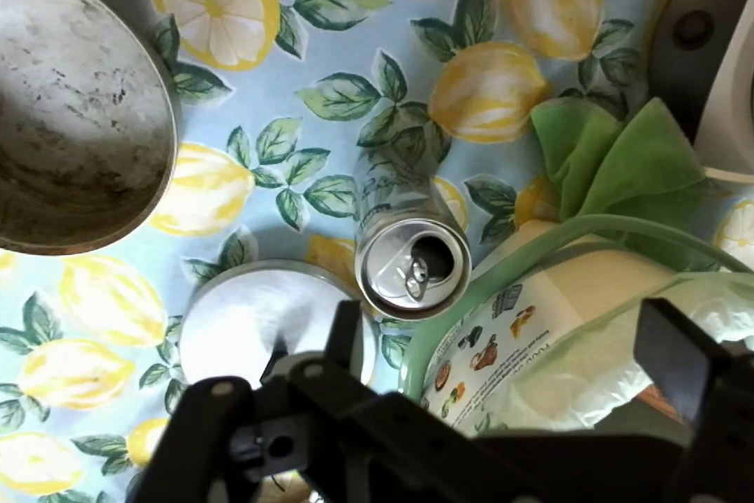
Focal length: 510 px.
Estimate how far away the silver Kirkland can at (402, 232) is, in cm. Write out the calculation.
True size ≈ 5.0 cm
Edges: (355, 233), (462, 232)
Size in the image = √((462 - 355)² + (233 - 232)²) = 107 px
Depth = focal length · true size / size in the image = 510 · 5.0 / 107 = 23.8 cm
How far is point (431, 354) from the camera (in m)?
0.344
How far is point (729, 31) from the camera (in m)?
0.321
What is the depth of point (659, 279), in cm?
26.0
